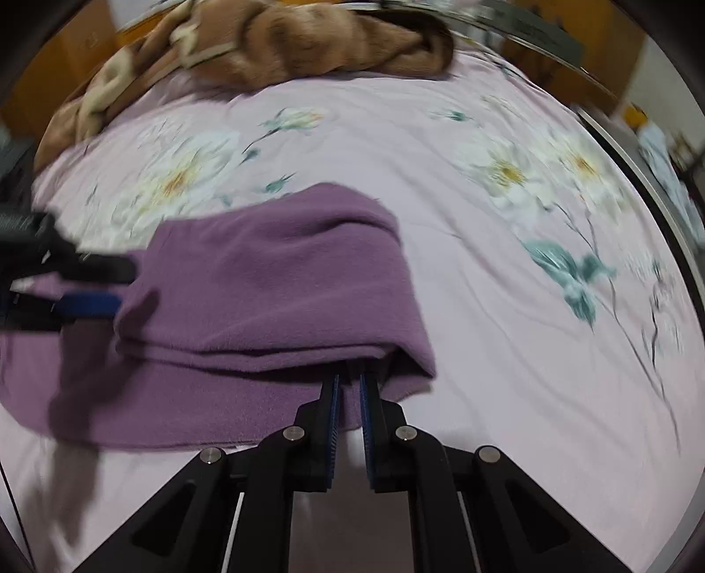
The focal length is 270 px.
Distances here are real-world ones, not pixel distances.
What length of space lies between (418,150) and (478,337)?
0.646ft

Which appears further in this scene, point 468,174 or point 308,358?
point 468,174

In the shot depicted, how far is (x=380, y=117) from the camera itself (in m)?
0.269

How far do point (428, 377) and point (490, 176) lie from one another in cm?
21.7

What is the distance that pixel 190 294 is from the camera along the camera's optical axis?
14.8 cm

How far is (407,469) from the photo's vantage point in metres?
0.065

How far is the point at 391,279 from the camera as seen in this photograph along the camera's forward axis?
5.27 inches

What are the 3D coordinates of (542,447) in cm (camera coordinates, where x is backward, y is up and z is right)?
(-12.3, -9.1, 12.2)

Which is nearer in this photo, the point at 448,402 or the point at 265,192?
the point at 448,402

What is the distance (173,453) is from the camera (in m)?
0.121

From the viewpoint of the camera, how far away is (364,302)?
126 millimetres

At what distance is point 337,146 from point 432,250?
6.00 inches

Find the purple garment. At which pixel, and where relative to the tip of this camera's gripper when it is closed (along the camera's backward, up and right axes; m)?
[273, 282], offset (-0.013, 0.049, -0.043)

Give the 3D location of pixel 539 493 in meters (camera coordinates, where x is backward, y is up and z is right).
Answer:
(-0.044, -0.049, 0.049)

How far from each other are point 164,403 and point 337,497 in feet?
0.382

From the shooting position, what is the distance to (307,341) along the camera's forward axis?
11.9cm

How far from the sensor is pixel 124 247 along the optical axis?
0.207m

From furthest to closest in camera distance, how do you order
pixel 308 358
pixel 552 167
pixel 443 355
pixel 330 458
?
1. pixel 552 167
2. pixel 443 355
3. pixel 308 358
4. pixel 330 458
